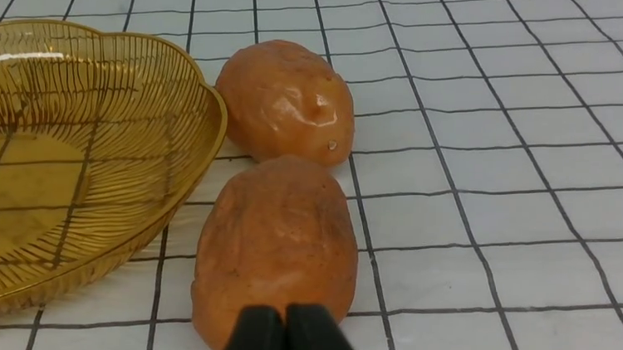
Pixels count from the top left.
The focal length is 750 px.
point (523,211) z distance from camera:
0.376 m
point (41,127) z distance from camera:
0.429 m
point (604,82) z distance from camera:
0.478 m
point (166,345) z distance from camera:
0.300 m
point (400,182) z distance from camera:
0.392 m
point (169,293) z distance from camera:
0.324 m
